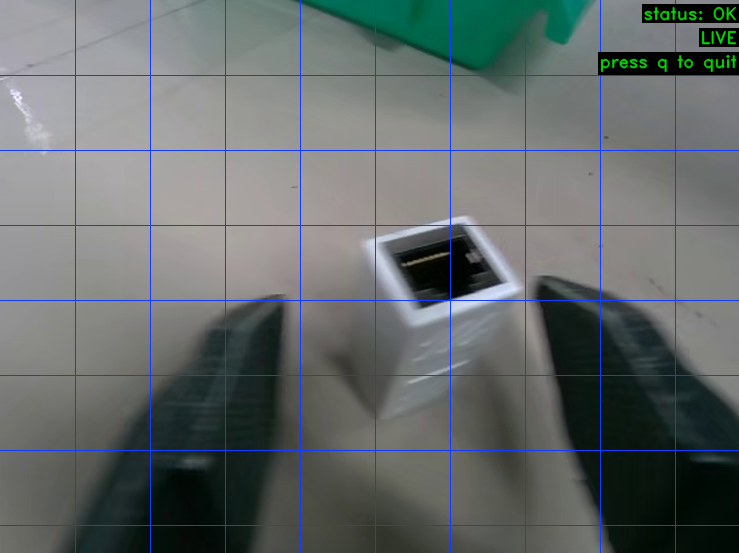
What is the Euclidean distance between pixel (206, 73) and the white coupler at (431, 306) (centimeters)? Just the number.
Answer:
13.5
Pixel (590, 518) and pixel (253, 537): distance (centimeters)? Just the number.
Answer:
5.6
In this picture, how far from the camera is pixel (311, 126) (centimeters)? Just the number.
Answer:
15.5
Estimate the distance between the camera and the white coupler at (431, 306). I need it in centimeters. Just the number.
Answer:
7.7
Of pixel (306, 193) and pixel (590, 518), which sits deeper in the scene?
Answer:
pixel (306, 193)
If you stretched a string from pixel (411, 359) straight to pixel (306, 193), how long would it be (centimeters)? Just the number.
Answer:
7.0
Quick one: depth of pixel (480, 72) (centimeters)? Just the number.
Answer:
18.5
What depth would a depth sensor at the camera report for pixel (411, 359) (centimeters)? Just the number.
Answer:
8.1
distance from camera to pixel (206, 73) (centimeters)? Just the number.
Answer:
17.0
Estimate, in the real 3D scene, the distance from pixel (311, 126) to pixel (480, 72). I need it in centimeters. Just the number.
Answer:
7.2
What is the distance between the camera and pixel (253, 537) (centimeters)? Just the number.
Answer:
7.8
